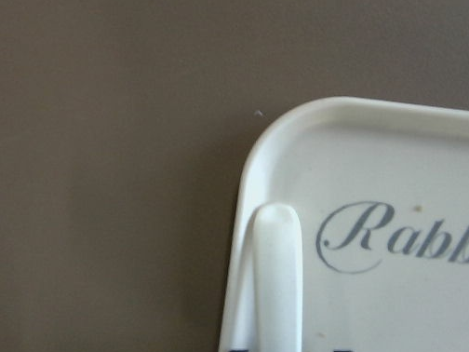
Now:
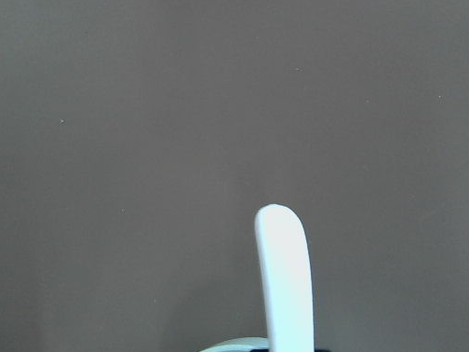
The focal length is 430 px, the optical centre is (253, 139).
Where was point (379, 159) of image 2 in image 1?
out of view
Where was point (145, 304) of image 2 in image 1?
out of view
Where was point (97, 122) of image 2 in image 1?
out of view
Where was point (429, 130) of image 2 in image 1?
[36, 14]
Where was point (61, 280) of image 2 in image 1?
out of view
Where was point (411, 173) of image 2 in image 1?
out of view
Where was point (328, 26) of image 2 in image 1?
out of view
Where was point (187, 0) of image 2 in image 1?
out of view
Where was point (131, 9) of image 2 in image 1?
out of view
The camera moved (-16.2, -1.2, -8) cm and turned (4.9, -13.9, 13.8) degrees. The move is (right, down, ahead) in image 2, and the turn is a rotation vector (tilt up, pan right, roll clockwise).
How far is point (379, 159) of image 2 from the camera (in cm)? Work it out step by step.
Match in image 1: out of view, so can't triangulate
Depth ≈ 28.2 cm
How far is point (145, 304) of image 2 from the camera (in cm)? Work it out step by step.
Match in image 1: out of view, so can't triangulate
Depth ≈ 33.9 cm
